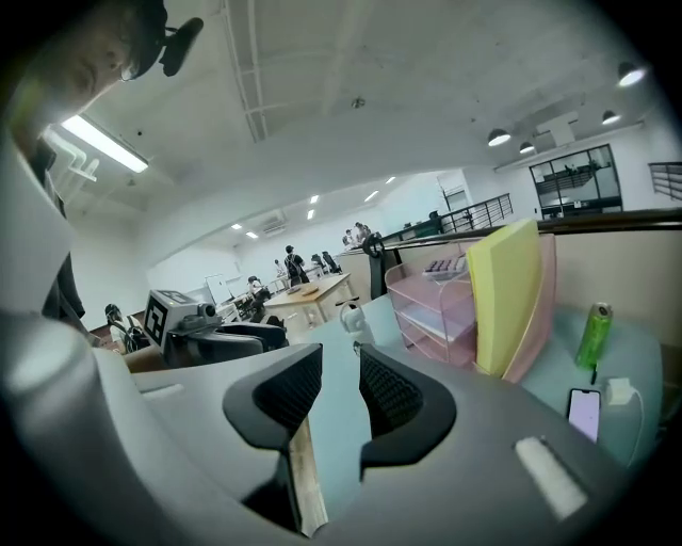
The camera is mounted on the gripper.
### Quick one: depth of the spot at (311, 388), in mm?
75mm

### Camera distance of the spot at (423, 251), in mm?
867mm

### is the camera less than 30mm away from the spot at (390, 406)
no

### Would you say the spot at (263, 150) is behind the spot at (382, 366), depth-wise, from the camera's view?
yes

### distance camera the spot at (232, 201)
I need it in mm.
2202mm

